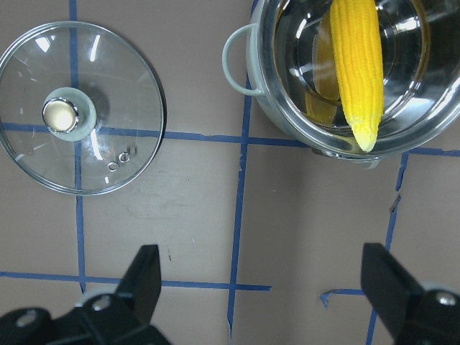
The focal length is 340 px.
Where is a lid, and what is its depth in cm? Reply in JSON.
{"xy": [83, 107], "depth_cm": 42.9}
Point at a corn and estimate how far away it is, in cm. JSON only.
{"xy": [356, 44], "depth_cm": 35.4}
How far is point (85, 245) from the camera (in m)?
0.512
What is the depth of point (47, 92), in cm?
46.0
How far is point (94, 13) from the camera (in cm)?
44.0
